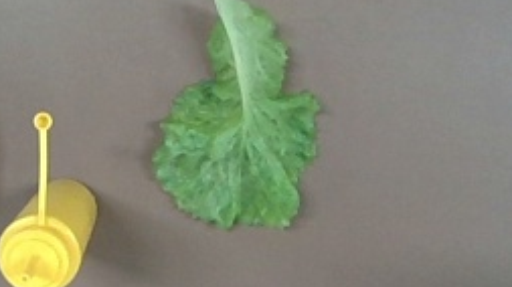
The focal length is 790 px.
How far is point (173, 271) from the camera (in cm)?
59.6
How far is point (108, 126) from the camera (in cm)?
57.6
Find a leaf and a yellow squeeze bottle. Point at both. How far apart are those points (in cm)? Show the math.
Leaf: pixel (239, 140), depth ≈ 55.6 cm
Yellow squeeze bottle: pixel (43, 243), depth ≈ 43.7 cm
Gap in the image plane ≈ 13.5 cm
Depth gap = 55.6 - 43.7 = 11.9 cm
Total distance = √(gap in the image plane² + depth gap²) = √(13.5² + 11.9²) = 18.0 cm
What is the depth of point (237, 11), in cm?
52.2
